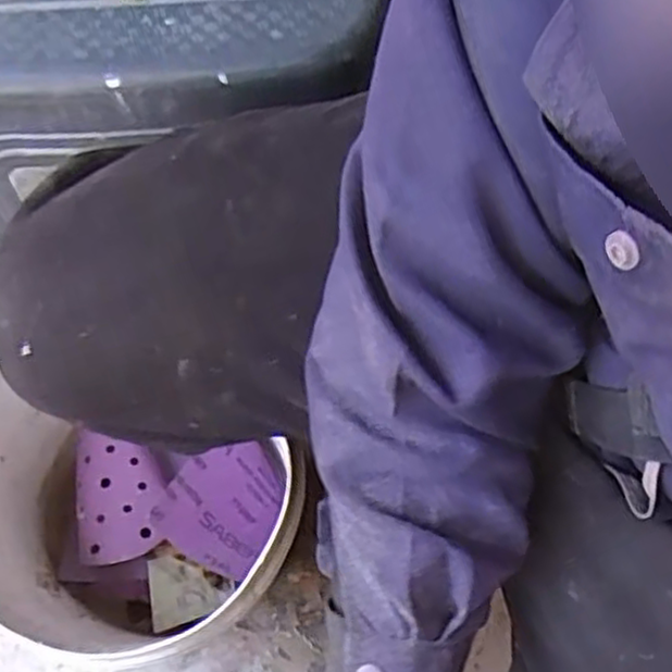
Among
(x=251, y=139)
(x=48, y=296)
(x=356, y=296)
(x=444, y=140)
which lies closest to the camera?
(x=444, y=140)

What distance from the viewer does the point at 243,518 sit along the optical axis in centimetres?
71.2

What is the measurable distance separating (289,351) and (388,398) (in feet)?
0.33

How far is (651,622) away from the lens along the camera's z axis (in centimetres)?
42.3

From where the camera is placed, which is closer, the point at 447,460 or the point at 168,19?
the point at 447,460

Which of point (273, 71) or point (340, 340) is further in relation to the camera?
point (273, 71)

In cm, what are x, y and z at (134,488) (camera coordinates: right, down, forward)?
(-18.2, 14.0, 69.7)

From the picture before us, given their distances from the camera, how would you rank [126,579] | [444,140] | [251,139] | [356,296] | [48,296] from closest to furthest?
[444,140] < [356,296] < [48,296] < [251,139] < [126,579]

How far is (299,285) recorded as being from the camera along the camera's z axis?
426 millimetres

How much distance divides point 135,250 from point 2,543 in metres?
0.33

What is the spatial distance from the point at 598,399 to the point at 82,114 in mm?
439

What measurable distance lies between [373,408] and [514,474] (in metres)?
0.09

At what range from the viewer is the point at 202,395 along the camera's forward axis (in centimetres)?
43.9

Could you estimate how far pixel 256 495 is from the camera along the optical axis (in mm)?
723

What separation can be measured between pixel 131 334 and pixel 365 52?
32.3cm

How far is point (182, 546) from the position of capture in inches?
26.72

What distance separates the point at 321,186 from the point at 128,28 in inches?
10.35

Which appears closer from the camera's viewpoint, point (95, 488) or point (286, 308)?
point (286, 308)

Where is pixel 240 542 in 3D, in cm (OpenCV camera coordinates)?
(-8.8, 19.3, 70.7)

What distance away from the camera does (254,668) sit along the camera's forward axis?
0.75m

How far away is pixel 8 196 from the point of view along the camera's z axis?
697mm

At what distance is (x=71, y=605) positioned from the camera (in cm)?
67.2

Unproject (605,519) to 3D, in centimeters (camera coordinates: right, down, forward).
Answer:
(15.3, 10.5, 42.8)
